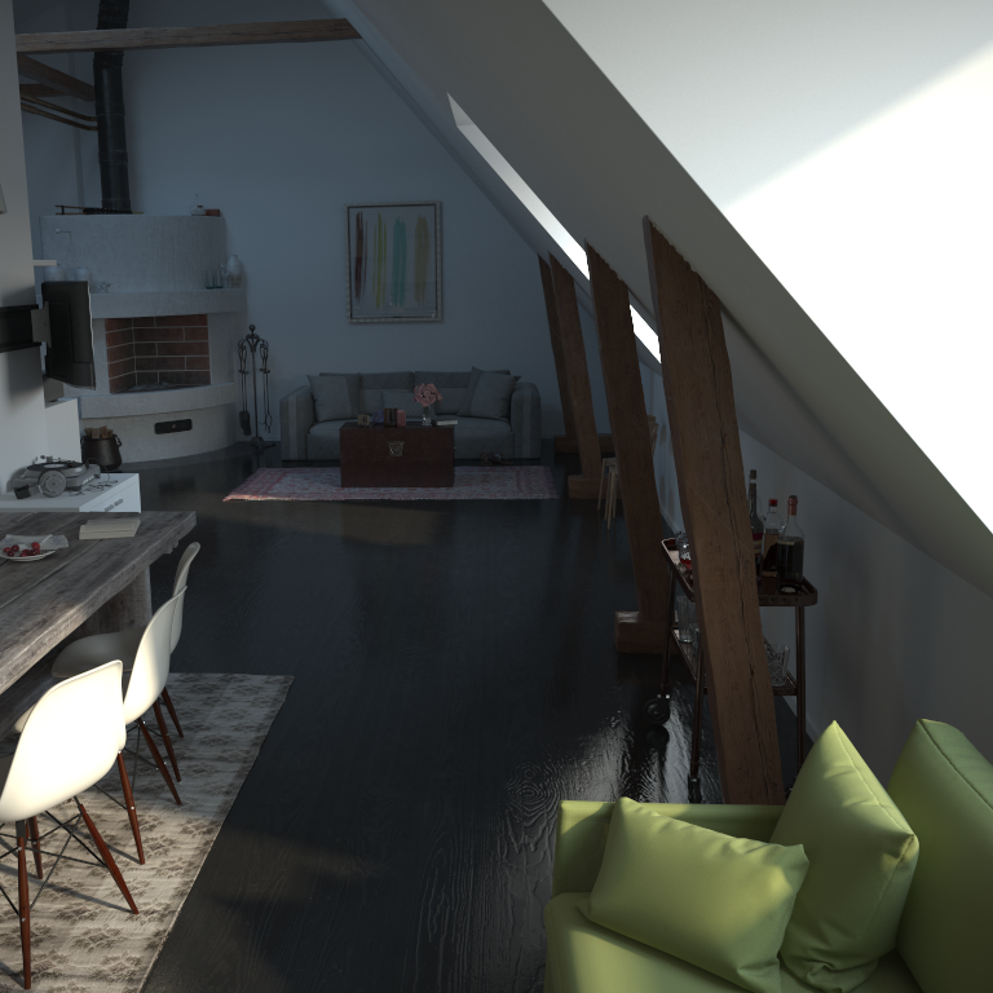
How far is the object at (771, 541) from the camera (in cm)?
385.4
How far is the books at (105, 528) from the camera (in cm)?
443.0
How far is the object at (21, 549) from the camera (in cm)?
404.3
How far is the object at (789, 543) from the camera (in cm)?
366.1
